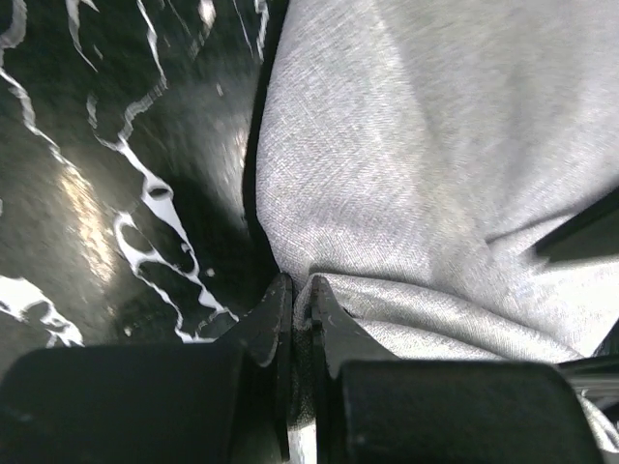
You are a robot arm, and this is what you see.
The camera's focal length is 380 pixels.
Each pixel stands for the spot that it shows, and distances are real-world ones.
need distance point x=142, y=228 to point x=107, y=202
15 mm.
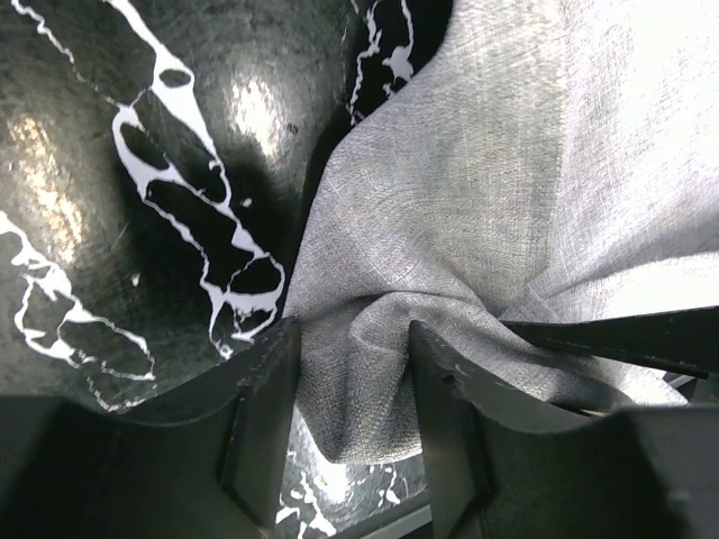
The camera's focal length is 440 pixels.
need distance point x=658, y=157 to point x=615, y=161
22 mm.
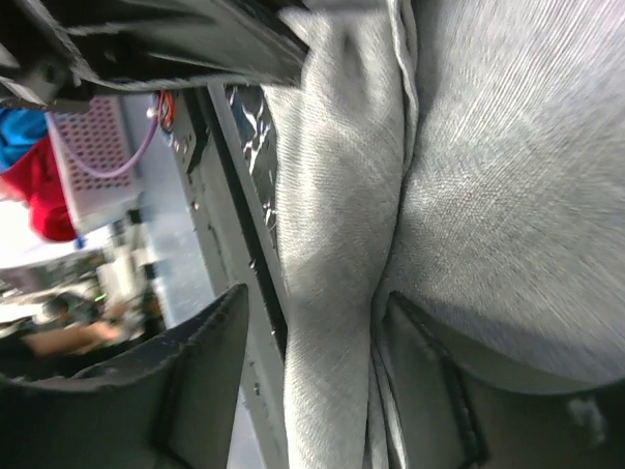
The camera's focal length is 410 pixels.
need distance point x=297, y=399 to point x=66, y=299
862 mm.
